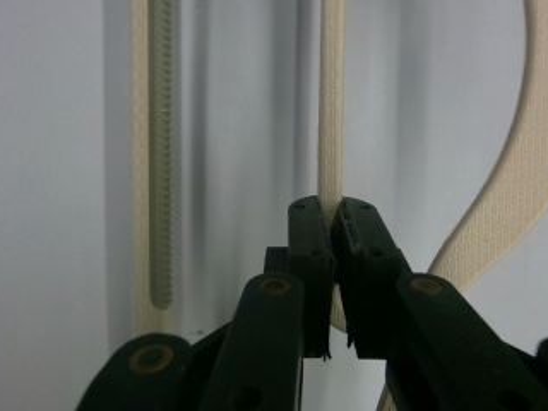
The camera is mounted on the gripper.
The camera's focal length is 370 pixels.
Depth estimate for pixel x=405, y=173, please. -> Approx. 7.0 in
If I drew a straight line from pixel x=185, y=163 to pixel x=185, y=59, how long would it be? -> Approx. 1.5 in
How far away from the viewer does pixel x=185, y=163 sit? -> Approx. 5.4 in
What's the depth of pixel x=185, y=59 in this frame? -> Approx. 5.3 in
